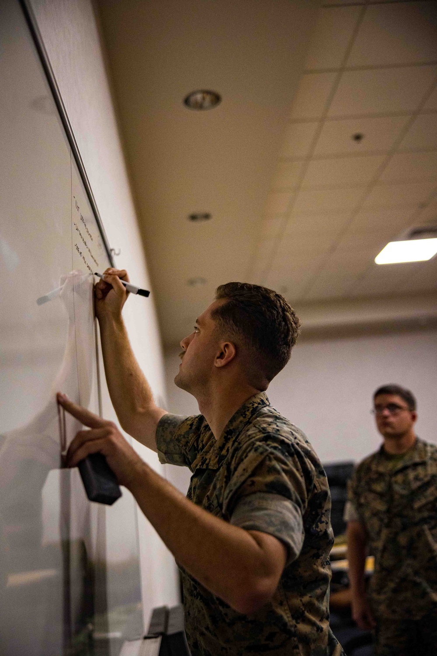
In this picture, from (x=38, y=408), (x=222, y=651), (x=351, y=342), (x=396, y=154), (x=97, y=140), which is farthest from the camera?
(x=351, y=342)

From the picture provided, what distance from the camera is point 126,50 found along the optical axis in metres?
2.10

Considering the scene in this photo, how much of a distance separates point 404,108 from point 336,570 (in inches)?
137

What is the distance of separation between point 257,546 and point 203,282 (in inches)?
175

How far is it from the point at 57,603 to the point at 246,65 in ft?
7.14

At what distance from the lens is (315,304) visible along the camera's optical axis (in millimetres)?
6863

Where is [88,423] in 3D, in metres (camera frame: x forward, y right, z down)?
(0.76, -0.19, 0.14)

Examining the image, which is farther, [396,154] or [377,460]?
[396,154]

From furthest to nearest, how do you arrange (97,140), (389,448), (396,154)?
1. (396,154)
2. (389,448)
3. (97,140)

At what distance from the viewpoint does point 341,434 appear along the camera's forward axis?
6891 millimetres

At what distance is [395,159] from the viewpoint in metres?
3.47

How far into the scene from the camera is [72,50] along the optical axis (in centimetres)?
100

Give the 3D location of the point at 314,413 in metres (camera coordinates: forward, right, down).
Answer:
(6.93, 1.26, 1.12)

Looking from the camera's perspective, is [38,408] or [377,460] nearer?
[38,408]

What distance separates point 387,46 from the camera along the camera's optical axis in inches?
97.3

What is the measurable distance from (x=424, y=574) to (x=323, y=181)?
2508 mm

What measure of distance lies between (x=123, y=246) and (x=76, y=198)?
1.01 meters

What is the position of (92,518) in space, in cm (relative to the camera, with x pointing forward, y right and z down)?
(87, -21, 31)

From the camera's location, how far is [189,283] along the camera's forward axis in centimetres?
504

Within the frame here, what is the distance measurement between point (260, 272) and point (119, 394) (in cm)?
425

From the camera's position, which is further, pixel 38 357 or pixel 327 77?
pixel 327 77

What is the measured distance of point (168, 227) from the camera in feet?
12.4

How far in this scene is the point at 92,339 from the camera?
1.07 m
